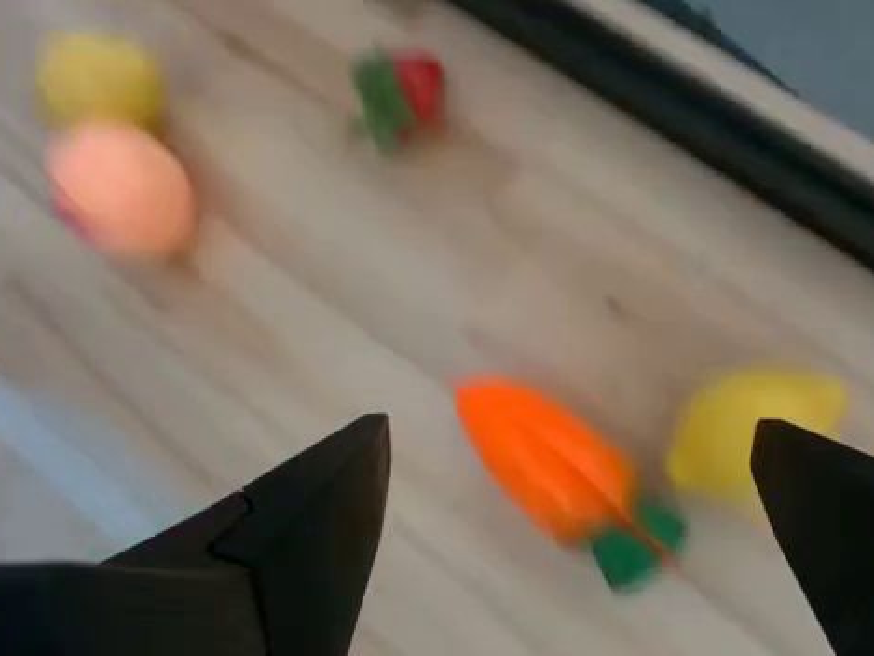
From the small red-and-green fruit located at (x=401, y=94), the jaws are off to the right as seen in the photo.
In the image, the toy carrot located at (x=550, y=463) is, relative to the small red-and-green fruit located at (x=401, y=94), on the right.
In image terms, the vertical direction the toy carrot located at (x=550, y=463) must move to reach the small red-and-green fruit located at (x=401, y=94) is up.
